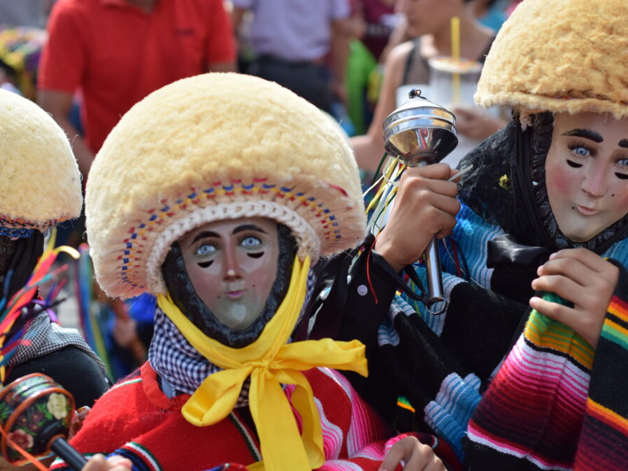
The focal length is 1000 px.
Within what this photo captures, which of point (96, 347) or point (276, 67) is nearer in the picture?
point (96, 347)

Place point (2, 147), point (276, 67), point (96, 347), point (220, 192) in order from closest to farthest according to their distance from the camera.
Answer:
point (220, 192) < point (2, 147) < point (96, 347) < point (276, 67)

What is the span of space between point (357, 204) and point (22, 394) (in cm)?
88

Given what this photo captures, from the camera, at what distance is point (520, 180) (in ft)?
8.68

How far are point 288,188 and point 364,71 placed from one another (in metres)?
5.58

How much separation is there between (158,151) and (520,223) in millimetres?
1021

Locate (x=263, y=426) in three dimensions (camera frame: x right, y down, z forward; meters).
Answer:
(-0.12, 0.44, 2.31)

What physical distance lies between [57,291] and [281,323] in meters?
0.55

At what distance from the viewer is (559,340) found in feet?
7.75

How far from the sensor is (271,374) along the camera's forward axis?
236cm

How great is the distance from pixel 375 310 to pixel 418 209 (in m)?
0.30

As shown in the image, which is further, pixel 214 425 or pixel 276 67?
pixel 276 67

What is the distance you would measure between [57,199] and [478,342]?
46.9 inches

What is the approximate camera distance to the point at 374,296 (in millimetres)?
2668

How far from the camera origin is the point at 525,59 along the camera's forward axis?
8.13 ft

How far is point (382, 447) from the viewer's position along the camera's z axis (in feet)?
8.47

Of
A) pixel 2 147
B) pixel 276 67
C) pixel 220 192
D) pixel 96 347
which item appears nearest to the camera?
pixel 220 192

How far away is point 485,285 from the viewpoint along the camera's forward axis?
272 centimetres

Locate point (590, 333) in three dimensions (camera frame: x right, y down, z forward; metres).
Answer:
(0.64, 0.23, 2.31)

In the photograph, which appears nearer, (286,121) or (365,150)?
(286,121)

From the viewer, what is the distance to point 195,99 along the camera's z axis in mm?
2240

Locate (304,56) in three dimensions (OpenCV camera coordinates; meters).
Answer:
(-0.07, -1.21, 6.73)

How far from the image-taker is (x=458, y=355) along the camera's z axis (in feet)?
8.82
